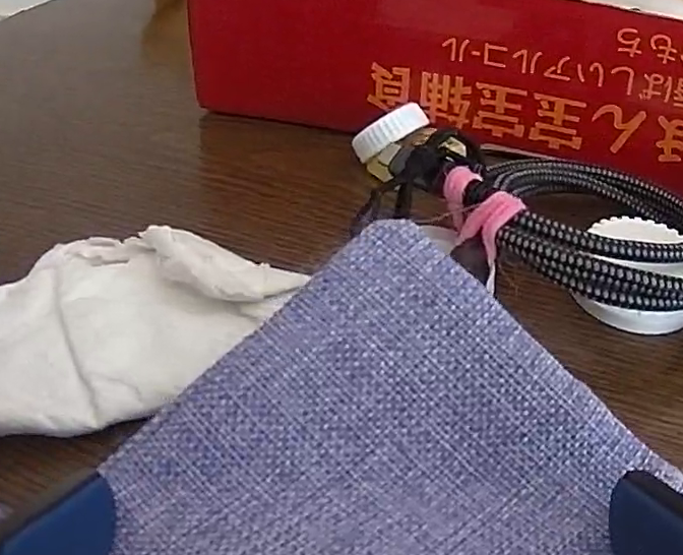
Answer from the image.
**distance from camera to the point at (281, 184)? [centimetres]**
27.6 centimetres

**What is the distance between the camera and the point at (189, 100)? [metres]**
0.352 metres

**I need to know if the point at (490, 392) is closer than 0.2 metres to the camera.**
Yep

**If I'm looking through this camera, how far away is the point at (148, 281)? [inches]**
8.2 inches

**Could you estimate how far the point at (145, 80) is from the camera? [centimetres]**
37.8 centimetres

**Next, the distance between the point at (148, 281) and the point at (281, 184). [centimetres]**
8.3 centimetres

